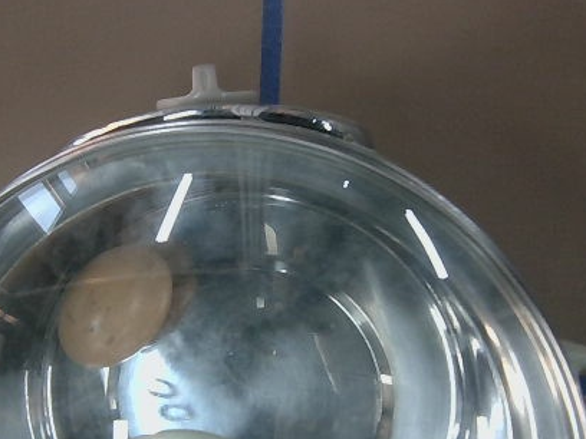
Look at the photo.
Planning a pinch grasp on the egg seen at (115, 304): how wide is it in inches? Format: JSON
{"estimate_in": 2.2}
